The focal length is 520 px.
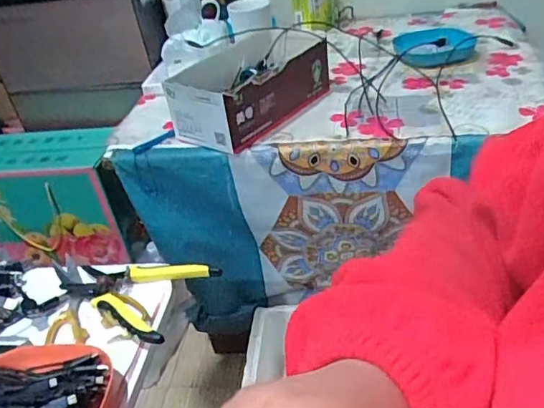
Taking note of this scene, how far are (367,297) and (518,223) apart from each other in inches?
4.11

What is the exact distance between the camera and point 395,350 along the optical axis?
246mm

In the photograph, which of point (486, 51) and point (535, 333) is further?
point (486, 51)

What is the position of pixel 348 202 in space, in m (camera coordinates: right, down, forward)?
(0.119, -0.002, 0.795)

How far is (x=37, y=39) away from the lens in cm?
98.8

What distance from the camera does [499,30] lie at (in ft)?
3.329

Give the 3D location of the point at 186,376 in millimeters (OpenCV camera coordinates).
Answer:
(-180, 366, 1101)

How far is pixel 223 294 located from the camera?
3.152 ft

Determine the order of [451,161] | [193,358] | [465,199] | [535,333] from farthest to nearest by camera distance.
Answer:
[193,358]
[451,161]
[465,199]
[535,333]

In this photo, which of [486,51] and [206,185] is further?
[486,51]

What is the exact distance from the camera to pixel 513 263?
0.295m

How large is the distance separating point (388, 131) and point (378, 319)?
542 mm

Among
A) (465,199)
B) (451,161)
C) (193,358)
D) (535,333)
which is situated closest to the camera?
(535,333)

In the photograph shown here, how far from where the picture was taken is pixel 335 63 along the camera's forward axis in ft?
3.206

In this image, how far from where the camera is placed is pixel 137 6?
0.954m

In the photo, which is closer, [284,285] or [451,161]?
[451,161]

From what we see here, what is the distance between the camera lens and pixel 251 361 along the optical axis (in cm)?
91.9

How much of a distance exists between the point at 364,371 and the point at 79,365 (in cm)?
30.2

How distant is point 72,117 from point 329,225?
0.604 m

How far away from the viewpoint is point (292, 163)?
76.2 cm

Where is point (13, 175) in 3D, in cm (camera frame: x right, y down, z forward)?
(-45.1, -4.9, 94.3)

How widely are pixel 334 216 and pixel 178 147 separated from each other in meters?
0.262

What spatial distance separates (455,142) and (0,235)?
0.864 metres
